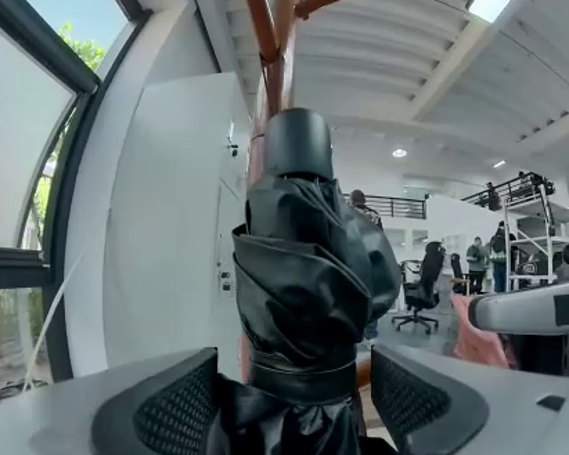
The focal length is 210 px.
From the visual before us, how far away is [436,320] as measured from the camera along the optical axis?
2226 millimetres

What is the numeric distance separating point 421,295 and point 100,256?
2.910m

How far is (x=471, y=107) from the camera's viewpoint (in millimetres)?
1682

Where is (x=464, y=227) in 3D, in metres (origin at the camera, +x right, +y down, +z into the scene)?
(4.763, -0.091, 4.493)

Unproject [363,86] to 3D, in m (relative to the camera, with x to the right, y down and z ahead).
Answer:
(0.776, -1.448, 1.845)

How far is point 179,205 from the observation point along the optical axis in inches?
24.31

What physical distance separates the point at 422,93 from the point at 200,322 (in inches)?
99.89

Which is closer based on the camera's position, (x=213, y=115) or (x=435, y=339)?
(x=213, y=115)

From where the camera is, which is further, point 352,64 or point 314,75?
point 314,75

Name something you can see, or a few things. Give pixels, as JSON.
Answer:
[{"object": "umbrella", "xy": [301, 309]}]

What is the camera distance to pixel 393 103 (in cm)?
193.4

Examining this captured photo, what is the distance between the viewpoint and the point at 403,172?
157.09 inches

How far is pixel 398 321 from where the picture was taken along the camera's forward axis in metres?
2.563

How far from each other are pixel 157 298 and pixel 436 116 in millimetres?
2866

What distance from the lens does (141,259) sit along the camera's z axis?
1.952ft

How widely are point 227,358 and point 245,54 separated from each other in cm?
218.3

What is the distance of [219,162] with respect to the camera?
63.5 centimetres

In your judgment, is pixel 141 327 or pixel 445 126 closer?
pixel 141 327
